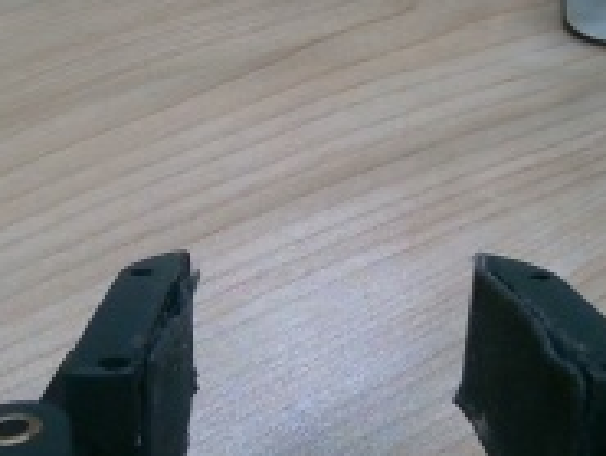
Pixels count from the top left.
Q: Say the depth of the surface at column 329, row 352. Roughly is fine.
A: I'd estimate 5 inches.
Q: How far is the surface at column 116, row 8 from me, looking through this camera? Roughly is fine.
A: About 8 inches.
Q: Need the farther of the surface at column 283, row 159 and the surface at column 221, row 385 from the camera.
A: It would be the surface at column 283, row 159.
Q: How far is the surface at column 67, row 257 from where the picture was taken? Roughly is fine.
A: Looks like 6 inches.
Q: Which sits closer to the camera, the surface at column 391, row 392 or the surface at column 103, row 411, in this frame?
A: The surface at column 103, row 411 sits closer.
